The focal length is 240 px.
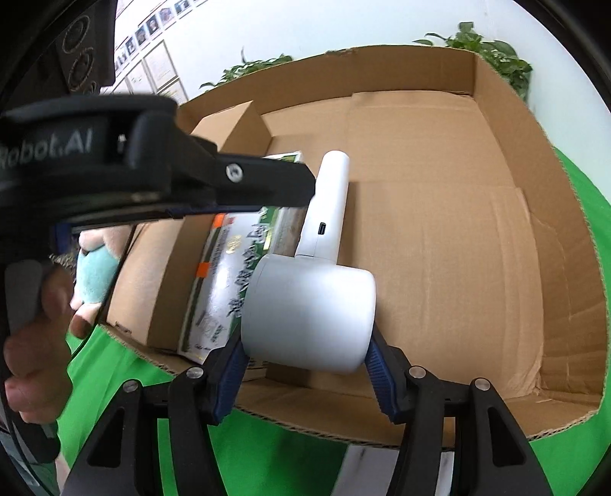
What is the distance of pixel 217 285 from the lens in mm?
143

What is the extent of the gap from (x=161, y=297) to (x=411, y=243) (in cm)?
16.9

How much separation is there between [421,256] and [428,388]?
0.098m

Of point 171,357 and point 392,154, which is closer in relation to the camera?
point 171,357

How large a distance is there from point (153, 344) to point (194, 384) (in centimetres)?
8.0

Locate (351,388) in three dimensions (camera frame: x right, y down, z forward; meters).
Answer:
(0.027, 0.075, 0.127)

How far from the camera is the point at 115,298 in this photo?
0.136 m

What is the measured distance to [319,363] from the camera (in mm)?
99

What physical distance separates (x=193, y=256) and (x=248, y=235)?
0.046m

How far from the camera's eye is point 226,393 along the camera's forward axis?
0.073 metres

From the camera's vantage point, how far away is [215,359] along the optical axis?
8.4 centimetres

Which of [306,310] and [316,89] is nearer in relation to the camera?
[306,310]

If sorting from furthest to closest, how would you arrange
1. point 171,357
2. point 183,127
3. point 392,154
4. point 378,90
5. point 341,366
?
point 183,127 → point 378,90 → point 392,154 → point 171,357 → point 341,366

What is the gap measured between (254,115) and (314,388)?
259 mm

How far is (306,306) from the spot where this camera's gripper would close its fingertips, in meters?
0.036

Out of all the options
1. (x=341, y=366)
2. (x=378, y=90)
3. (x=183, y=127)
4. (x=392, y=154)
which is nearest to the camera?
(x=341, y=366)

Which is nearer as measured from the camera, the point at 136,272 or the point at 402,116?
the point at 136,272

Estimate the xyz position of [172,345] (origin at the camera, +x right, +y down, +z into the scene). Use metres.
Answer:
(-0.091, 0.054, 0.134)

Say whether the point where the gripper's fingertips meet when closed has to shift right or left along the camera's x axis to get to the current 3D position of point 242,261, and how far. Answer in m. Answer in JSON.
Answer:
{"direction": "left", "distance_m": 0.041}

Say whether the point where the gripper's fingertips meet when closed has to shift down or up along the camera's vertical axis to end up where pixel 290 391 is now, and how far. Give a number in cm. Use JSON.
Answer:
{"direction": "down", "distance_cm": 3.9}

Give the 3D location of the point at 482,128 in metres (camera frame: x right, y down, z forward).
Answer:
(0.183, -0.142, 0.161)

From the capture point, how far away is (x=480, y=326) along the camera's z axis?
4.48 inches

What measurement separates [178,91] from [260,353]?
152.7cm

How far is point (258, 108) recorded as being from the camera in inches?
10.77

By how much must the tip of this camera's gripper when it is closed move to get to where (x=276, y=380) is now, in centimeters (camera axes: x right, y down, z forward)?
(-2.1, 4.1, 1.3)

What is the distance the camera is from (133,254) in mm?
150

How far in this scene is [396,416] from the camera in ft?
0.204
